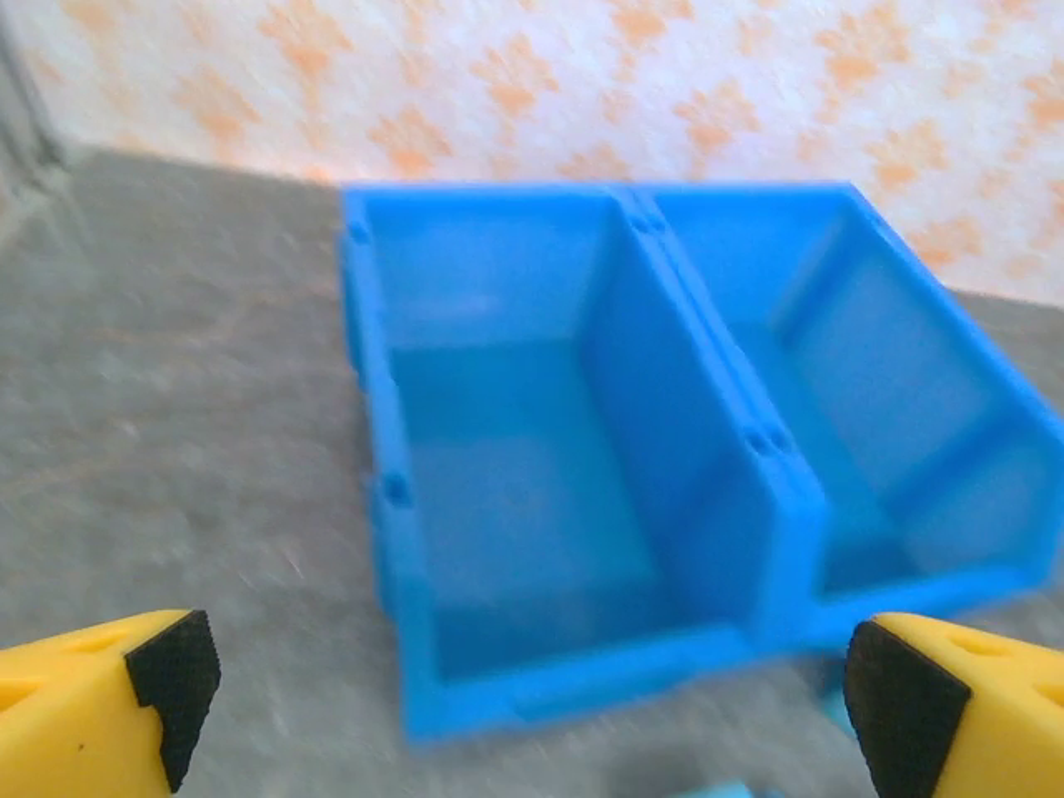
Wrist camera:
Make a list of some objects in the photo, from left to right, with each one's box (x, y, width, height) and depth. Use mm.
- light blue object: [339, 185, 725, 556]; 354 mm
- blue plastic bin: [652, 185, 412, 462]; 346 mm

